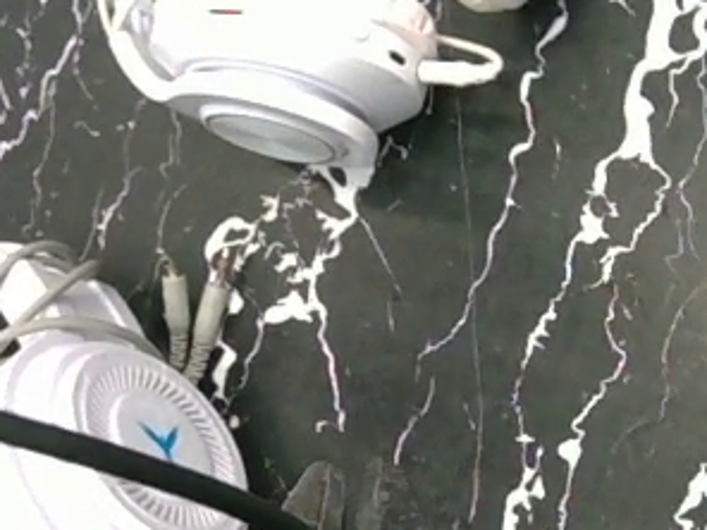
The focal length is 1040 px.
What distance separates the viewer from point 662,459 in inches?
11.74

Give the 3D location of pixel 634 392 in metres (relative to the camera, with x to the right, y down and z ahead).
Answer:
(0.085, 0.039, 0.306)

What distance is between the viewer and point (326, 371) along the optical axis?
357 mm

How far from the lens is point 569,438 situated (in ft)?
1.025

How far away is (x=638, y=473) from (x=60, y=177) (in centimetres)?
25.9

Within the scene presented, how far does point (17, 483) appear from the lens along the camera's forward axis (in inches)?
11.13

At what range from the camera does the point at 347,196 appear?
366mm

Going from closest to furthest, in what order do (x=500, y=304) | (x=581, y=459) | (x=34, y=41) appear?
(x=581, y=459)
(x=500, y=304)
(x=34, y=41)

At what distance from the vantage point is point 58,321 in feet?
1.084

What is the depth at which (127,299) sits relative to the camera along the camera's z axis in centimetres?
40.2

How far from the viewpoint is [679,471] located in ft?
0.968

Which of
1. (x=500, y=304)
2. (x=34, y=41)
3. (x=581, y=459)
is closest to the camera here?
(x=581, y=459)

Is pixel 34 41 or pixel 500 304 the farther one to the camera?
pixel 34 41

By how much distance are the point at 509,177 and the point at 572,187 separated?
0.021 m

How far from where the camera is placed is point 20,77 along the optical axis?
1.478ft

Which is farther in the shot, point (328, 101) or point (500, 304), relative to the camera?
point (500, 304)

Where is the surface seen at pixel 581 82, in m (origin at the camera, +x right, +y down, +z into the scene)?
(0.073, -0.058, 0.333)

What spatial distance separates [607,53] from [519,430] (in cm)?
12.2

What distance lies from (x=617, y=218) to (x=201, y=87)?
0.132 meters

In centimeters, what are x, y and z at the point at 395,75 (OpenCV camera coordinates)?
(1.3, -5.5, 31.0)

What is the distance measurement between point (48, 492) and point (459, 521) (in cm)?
12.6

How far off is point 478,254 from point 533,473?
0.073 meters
